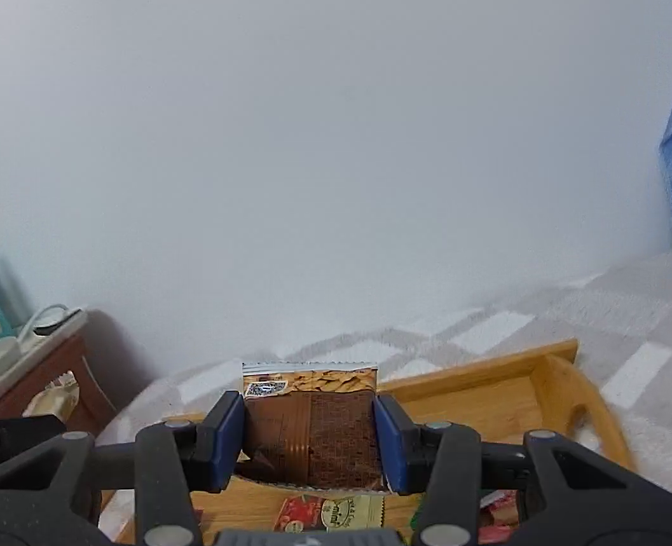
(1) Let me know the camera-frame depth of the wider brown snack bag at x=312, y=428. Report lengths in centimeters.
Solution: Approximately 12.7 centimeters.
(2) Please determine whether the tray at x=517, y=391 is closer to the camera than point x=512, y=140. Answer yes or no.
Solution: Yes.
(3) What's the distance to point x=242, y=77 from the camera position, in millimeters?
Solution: Approximately 519 millimeters.
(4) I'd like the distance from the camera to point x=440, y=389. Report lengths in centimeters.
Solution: Approximately 36.3 centimeters.
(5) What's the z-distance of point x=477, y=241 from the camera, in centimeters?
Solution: Approximately 55.7 centimeters.
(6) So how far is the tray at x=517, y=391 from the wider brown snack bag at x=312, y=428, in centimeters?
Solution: Approximately 25.6 centimeters.
